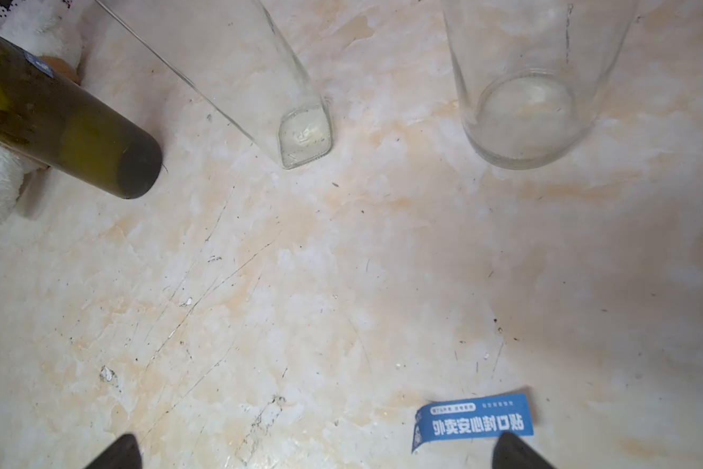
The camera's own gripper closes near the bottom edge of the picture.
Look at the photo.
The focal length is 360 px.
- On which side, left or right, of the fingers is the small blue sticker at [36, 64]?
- Left.
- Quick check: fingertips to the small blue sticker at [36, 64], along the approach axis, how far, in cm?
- 27.4 centimetres.
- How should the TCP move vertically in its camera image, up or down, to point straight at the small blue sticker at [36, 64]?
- Up.
